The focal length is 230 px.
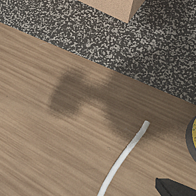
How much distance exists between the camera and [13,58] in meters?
0.245

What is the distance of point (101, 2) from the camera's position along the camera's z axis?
0.258m

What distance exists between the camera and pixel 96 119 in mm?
225

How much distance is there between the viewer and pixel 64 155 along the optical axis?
0.211 metres

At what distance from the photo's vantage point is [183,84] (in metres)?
0.242

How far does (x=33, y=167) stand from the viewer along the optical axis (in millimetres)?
206

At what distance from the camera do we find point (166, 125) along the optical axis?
0.743 ft

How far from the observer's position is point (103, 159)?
21.2 centimetres
